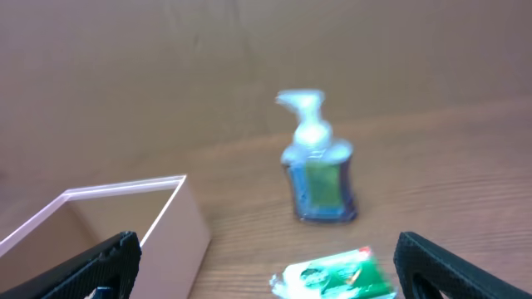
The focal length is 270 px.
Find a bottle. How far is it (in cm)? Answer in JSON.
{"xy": [317, 156], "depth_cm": 30.3}
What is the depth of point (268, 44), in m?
0.545
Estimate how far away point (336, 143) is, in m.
0.315
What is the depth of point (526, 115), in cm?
46.1
